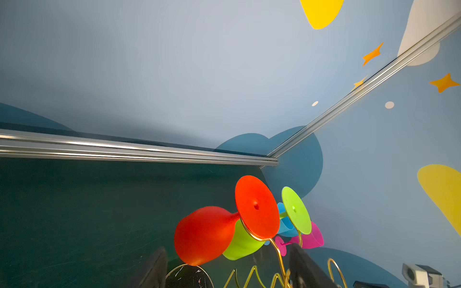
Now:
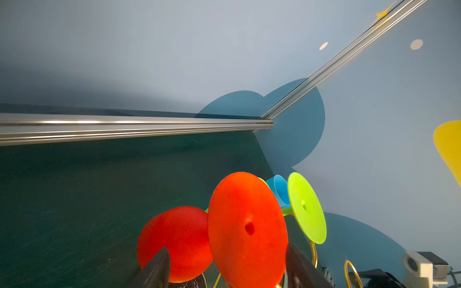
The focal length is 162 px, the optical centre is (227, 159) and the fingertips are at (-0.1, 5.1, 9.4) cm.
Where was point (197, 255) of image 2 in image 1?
[220, 235]
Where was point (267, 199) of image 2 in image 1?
[266, 193]
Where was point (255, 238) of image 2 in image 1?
[259, 213]
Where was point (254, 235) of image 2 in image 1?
[259, 210]
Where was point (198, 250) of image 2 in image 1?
[220, 231]
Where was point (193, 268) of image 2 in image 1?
[217, 243]
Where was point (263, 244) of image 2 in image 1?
[263, 214]
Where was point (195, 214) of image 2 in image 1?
[218, 209]
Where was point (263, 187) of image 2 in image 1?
[264, 186]
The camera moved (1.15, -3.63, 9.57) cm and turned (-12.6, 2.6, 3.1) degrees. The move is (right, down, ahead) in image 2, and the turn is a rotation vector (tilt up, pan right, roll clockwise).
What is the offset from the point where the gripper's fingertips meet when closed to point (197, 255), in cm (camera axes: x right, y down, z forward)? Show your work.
In image 1: (220, 235)
Lens distortion: small
Corrected for the turn = (220, 235) rotated by (12.6, -2.6, -3.1) degrees = (216, 196)
Disparity in y = 196 - 255 = -59 px
Pixels from centre = 196 - 159 = 37 px
Depth = (focal length * move down - pixels from centre * move ahead) / disparity = (162 * (-3.63) - 37 * 9.57) / (-59) = (-588.06 - 354.09) / (-59) = -942.15 / (-59) = 16.0 cm
Right of the camera ~ -2.9 cm
Down from the camera ~ 8.8 cm
From the fingertips = (right, down, depth) - fingertips = (-2.9, 8.8, 16.0) - (-0.1, 5.1, 9.4) = (-2.8, 3.7, 6.6) cm
Between the fingers? no
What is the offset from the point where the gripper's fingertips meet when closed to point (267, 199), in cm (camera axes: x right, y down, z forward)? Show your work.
In image 1: (266, 193)
Lens distortion: small
Corrected for the turn = (266, 193) rotated by (12.6, -2.6, -3.1) degrees = (258, 155)
Disparity in y = 155 - 199 = -44 px
Pixels from centre = 155 - 159 = -4 px
Depth = (focal length * move down - pixels from centre * move ahead) / disparity = (162 * (-3.63) - (-4) * 9.57) / (-44) = (-588.06 - (-38.28)) / (-44) = -549.78 / (-44) = 12.5 cm
Right of the camera ~ 3.1 cm
Down from the camera ~ 2.8 cm
From the fingertips = (right, down, depth) - fingertips = (3.1, 2.8, 12.5) - (-0.1, 5.1, 9.4) = (3.2, -2.3, 3.1) cm
Between the fingers? no
